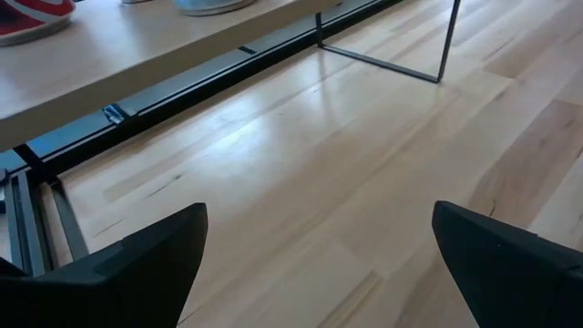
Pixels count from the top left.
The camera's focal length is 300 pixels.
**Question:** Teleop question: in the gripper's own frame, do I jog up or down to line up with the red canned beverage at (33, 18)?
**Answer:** You'd move up.

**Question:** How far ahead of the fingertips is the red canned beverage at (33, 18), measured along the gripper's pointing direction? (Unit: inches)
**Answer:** That'd be 3.9 inches.

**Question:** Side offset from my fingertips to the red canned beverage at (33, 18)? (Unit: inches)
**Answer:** From here, 6.6 inches left.

